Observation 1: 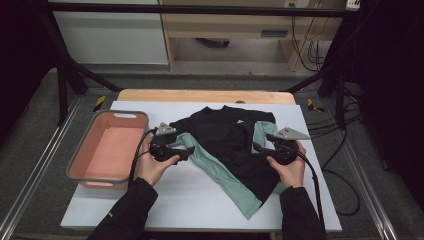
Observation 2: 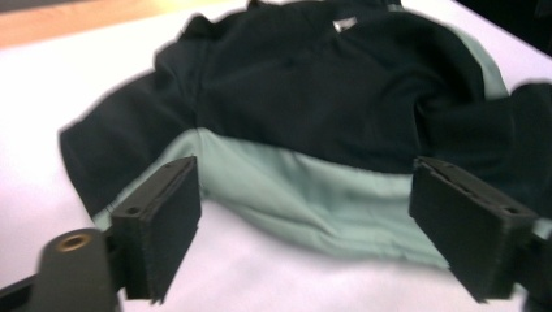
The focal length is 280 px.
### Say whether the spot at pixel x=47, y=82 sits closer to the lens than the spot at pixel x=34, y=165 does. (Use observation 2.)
no

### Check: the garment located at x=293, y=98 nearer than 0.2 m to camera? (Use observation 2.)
no

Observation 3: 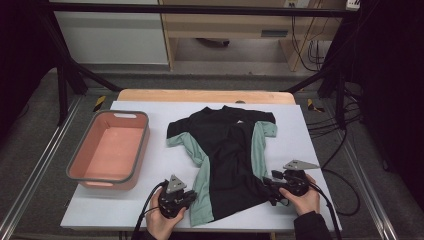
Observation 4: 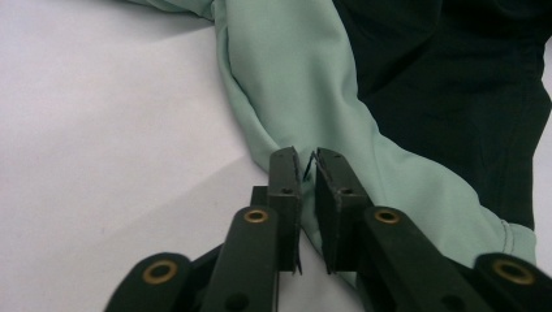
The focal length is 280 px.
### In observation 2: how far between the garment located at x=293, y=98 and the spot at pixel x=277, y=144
0.053 m

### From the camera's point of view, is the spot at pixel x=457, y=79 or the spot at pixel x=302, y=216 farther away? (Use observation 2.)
the spot at pixel x=457, y=79

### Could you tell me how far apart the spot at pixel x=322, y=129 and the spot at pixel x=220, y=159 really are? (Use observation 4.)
0.042 m

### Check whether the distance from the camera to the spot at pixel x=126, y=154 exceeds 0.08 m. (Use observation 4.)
yes

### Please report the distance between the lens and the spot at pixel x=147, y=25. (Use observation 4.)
0.142 m

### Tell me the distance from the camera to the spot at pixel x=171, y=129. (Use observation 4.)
0.117 m

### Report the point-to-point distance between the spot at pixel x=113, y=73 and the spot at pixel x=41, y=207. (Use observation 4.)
0.062 m

